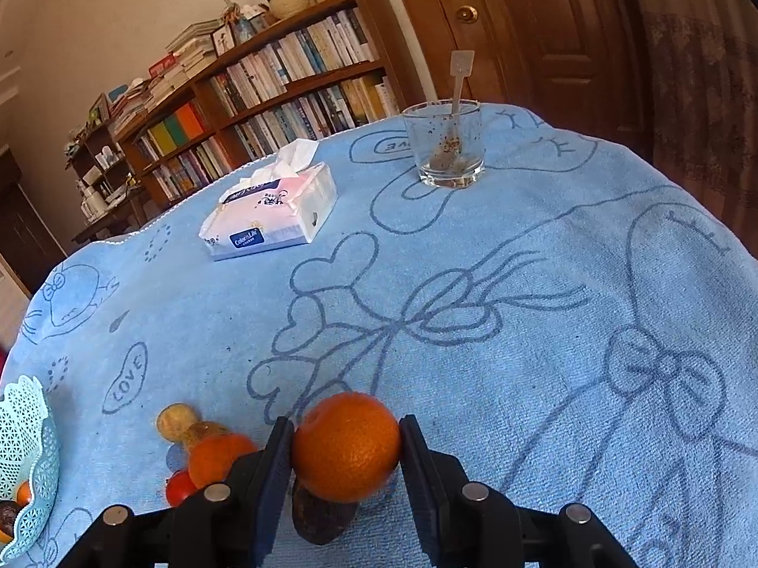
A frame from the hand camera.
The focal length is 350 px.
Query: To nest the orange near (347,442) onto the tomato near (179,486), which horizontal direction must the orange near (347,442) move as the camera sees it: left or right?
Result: left
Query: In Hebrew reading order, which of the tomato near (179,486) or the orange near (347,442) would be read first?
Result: the orange
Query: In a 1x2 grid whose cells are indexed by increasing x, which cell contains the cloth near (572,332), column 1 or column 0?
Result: column 1
